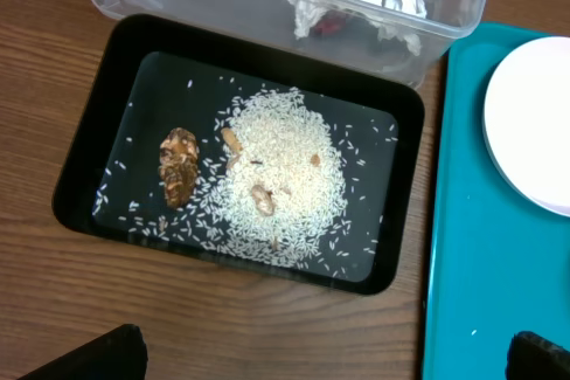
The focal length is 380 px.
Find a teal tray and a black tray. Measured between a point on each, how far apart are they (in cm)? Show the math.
Teal tray: at (509, 249), depth ≈ 36.3 cm
Black tray: at (161, 54), depth ≈ 34.5 cm
Gap across the image ≈ 37.3 cm
Depth gap = 36.3 - 34.5 = 1.8 cm
Straight-line distance = √(gap across the image² + depth gap²) = √(37.3² + 1.8²) = 37.3 cm
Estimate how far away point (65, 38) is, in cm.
34.0
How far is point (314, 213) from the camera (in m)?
0.341
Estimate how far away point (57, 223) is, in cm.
31.4
